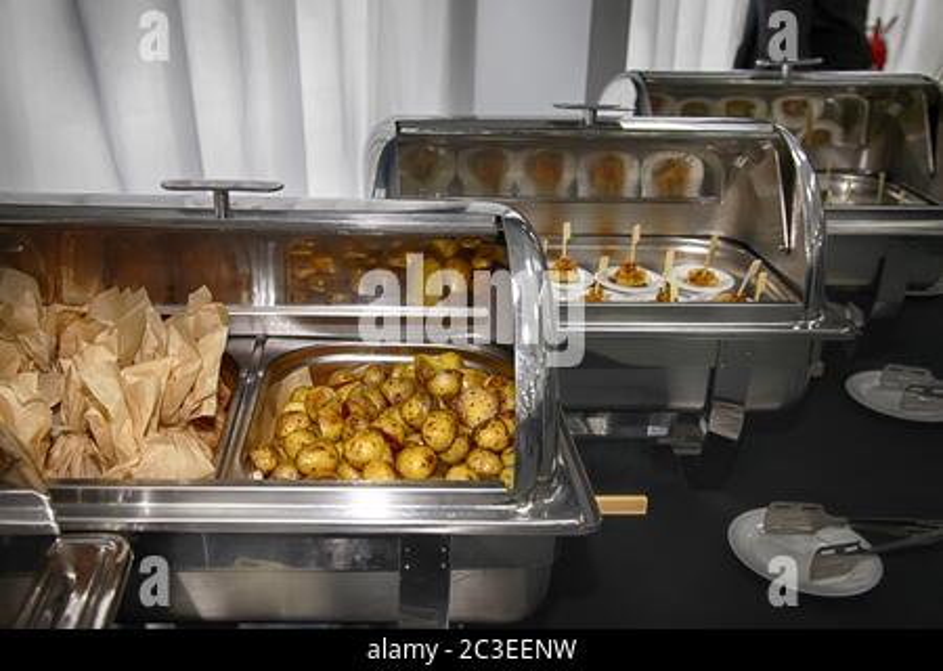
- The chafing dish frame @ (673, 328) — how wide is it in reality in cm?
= 62
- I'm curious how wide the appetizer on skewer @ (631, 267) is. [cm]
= 4
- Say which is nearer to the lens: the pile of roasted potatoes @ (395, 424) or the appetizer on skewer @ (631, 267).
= pile of roasted potatoes
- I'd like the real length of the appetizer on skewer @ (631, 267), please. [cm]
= 9
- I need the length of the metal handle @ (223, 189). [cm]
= 13
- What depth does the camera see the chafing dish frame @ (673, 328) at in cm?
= 171
